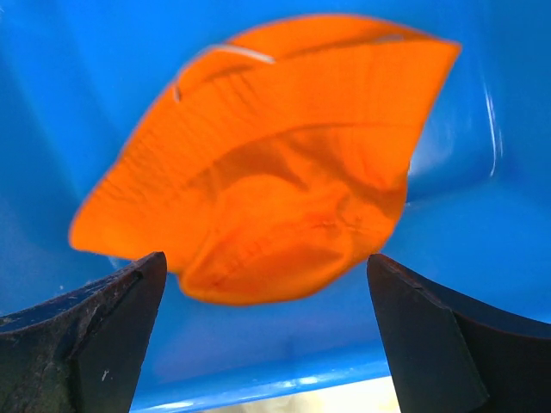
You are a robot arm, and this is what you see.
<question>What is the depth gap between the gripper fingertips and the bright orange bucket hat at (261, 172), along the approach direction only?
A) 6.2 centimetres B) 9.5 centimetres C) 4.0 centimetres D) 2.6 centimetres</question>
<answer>B) 9.5 centimetres</answer>
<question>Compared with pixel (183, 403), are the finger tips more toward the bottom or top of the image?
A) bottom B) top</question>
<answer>B) top</answer>
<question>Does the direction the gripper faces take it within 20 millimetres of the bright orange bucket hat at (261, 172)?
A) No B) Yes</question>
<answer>A) No</answer>
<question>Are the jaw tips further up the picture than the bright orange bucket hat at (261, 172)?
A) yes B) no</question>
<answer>B) no</answer>
